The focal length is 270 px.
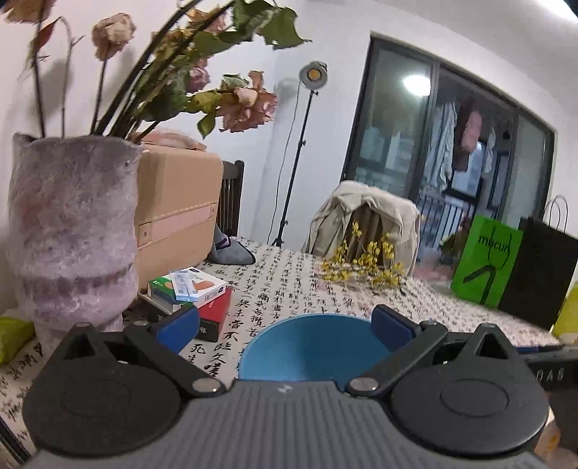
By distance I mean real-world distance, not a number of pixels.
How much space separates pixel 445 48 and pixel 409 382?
112.53 inches

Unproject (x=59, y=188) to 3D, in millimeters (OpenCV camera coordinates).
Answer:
(-153, -35, 131)

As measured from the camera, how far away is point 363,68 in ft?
6.061

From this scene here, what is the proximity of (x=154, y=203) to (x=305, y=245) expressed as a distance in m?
1.174

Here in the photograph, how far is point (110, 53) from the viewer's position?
0.221m

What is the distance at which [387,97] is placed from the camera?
200.4cm

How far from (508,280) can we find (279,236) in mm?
1550

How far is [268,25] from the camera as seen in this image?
6.03 inches

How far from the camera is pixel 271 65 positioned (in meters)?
1.406

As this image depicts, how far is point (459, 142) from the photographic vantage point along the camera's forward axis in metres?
2.481

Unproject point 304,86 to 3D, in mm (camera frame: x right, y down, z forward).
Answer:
(120, -1029, 1595)

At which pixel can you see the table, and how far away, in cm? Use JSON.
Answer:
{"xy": [289, 285], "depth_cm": 59.8}

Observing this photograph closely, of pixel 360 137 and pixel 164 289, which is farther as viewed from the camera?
pixel 360 137

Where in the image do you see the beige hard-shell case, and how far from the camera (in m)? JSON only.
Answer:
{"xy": [177, 202], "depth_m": 0.398}

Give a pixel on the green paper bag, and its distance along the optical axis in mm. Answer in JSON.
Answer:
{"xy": [486, 256], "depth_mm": 689}

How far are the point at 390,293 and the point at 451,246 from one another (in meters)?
3.805

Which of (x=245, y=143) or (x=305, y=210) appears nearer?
(x=245, y=143)

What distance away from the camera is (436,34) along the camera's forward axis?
1.677 m

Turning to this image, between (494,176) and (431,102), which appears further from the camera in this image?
(494,176)

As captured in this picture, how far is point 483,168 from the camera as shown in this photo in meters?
2.628
